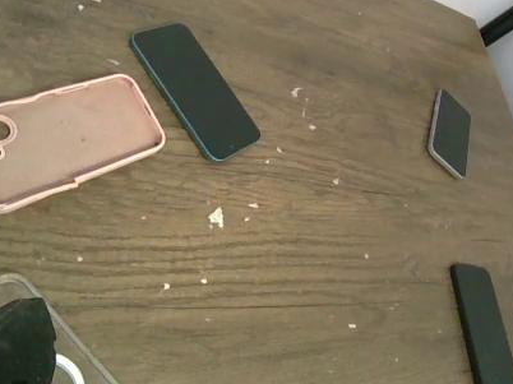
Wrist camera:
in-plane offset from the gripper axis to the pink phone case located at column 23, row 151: Left 0.189 m; down 0.086 m.
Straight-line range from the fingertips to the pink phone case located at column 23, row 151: 0.329 m.
